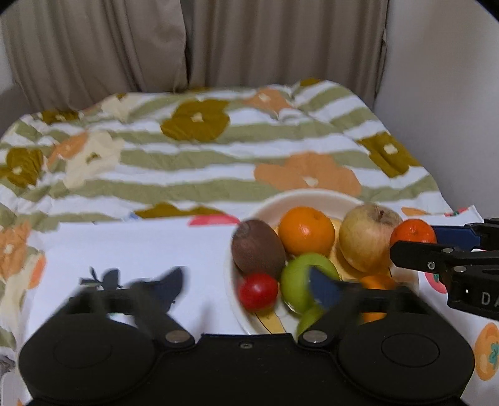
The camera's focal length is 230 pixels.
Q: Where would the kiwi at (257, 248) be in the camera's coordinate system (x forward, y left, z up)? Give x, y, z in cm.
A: (19.2, -1.0, -2.6)
